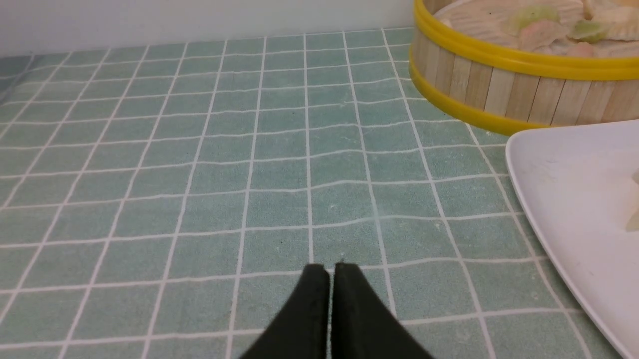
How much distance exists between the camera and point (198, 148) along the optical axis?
39.7 cm

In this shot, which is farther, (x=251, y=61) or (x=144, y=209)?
(x=251, y=61)

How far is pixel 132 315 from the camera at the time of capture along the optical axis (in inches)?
10.65

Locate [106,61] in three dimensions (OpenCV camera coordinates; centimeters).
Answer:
(-25.6, -14.8, 53.9)

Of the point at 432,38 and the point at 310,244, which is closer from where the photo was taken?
the point at 310,244

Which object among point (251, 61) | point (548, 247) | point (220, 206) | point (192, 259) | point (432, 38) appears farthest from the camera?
point (251, 61)

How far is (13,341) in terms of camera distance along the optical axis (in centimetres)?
26.2

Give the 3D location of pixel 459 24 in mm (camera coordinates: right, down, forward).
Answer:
(145, -169, 477)

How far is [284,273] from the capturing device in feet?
0.941

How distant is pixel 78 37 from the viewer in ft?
1.820

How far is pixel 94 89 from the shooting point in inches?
19.19

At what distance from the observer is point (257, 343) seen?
79mm

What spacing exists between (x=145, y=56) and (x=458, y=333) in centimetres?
47.4

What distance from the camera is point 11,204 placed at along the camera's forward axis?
13.87 inches

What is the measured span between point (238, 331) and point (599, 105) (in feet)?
1.020

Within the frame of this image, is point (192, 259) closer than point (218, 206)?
Yes

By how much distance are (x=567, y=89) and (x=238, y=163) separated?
26.3 cm

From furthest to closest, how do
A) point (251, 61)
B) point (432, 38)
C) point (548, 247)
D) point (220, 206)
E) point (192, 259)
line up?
1. point (251, 61)
2. point (432, 38)
3. point (220, 206)
4. point (192, 259)
5. point (548, 247)

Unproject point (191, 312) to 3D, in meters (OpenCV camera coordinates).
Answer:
(-0.077, 0.076, 0.269)

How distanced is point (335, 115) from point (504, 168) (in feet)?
0.515

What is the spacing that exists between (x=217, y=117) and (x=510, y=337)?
314mm

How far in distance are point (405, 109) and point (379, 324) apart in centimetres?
36.0

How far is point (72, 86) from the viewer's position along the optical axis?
494 mm
